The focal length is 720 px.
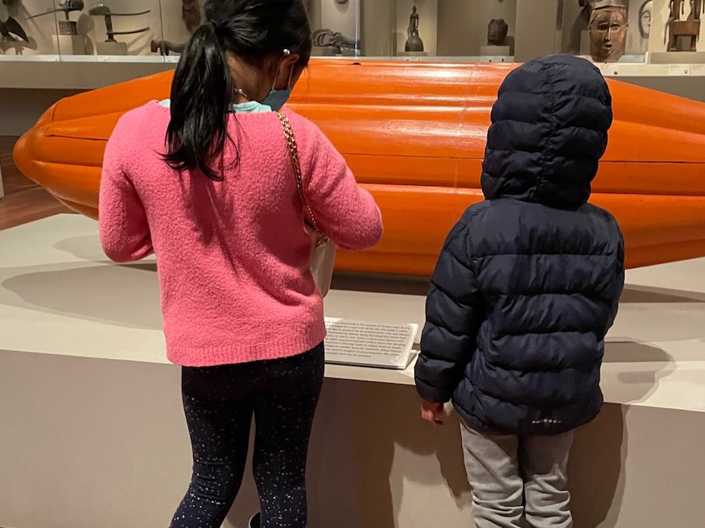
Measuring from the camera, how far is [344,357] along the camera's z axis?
1738mm

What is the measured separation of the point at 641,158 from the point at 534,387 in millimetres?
1028

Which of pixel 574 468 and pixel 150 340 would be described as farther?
pixel 150 340

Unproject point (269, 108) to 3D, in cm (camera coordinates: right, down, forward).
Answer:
(-14, -26, 119)

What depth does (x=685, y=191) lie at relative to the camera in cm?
204

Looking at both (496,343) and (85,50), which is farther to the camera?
(85,50)

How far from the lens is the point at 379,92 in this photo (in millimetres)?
2290

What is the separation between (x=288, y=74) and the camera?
121cm

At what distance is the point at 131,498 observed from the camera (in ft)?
6.09

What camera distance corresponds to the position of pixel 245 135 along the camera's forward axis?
45.0 inches

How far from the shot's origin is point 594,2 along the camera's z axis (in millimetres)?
3830

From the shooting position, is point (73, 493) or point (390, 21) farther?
point (390, 21)

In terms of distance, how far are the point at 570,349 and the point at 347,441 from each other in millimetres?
630

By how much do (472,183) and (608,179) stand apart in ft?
1.25

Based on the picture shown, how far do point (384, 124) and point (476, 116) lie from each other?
276mm

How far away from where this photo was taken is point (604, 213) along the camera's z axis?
135 cm

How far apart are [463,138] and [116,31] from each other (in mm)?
4376

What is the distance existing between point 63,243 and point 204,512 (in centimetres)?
201

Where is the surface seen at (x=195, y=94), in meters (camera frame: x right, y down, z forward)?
(-0.24, -0.26, 1.10)

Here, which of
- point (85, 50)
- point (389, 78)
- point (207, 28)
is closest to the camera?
point (207, 28)

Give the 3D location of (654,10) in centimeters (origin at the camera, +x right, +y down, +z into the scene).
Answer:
(159, -133, 378)

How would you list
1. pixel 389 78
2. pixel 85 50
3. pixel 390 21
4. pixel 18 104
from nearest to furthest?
pixel 389 78
pixel 390 21
pixel 85 50
pixel 18 104

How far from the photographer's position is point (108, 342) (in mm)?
1893
